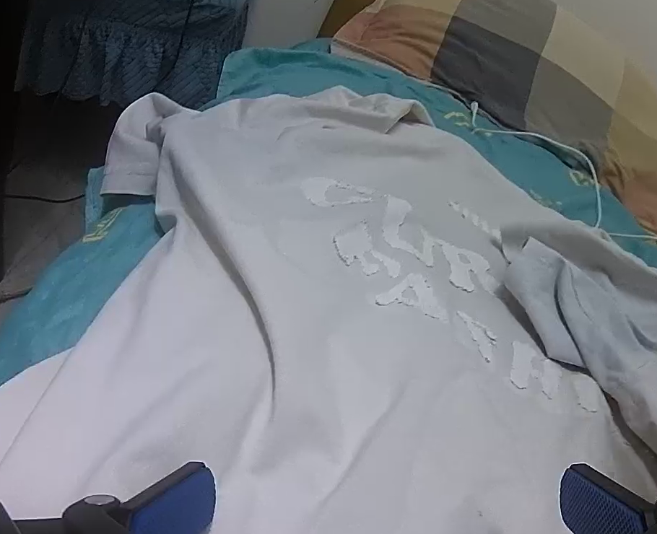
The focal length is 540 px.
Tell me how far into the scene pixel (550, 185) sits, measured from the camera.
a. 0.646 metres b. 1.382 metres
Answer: a
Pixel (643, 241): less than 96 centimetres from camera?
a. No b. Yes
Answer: b
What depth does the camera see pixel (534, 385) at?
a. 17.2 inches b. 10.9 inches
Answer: b
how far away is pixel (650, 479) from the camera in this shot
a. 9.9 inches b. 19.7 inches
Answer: a
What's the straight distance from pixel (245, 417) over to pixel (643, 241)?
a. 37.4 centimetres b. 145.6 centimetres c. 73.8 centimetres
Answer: c
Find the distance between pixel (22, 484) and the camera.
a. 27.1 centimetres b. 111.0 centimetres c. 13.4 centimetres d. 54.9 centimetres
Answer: c
